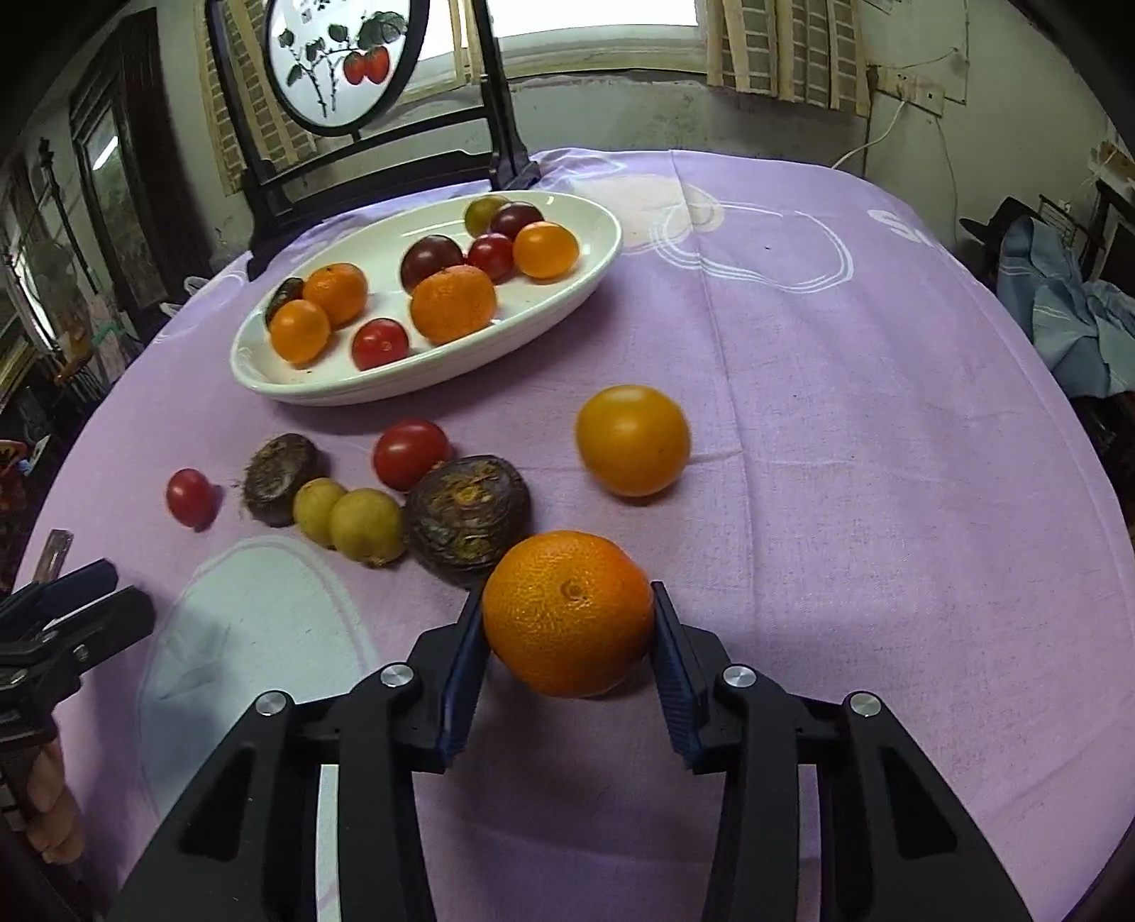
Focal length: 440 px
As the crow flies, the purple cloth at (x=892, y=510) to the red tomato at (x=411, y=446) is 18 centimeters.
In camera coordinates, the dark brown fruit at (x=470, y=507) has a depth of 13 centimeters.
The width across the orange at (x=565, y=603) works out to 4 centimeters.
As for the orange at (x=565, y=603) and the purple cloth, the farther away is the purple cloth.
